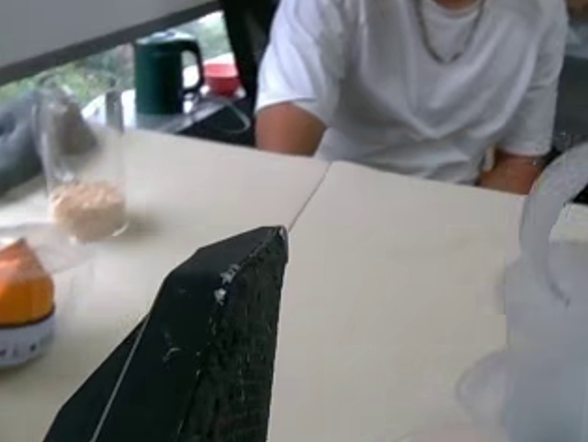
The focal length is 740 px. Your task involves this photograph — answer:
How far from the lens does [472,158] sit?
104.2 cm

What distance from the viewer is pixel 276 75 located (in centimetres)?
100.7

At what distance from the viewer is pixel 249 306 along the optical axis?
85 millimetres

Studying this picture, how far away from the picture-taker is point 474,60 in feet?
3.20

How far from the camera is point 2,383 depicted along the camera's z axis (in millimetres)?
466

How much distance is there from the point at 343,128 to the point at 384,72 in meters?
0.10

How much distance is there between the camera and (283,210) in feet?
2.22

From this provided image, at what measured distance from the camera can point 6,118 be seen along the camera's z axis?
2.270 feet

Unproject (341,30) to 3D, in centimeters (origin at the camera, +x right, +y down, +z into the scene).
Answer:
(6.4, -25.2, 97.5)

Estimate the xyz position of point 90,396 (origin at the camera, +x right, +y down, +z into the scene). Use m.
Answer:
(-0.018, 0.016, 0.071)

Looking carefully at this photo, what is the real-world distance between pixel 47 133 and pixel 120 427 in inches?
21.75

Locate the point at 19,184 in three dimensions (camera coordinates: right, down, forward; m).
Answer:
(-0.236, -0.032, 0.674)

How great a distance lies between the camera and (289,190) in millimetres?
720

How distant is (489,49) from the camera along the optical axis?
3.185ft

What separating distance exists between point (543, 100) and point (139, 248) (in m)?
0.66
